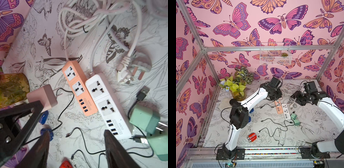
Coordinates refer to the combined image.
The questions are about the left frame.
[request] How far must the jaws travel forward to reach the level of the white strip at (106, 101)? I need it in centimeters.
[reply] Approx. 12.8 cm.
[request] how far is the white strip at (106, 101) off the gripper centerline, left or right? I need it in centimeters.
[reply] Right: 7.2 cm.
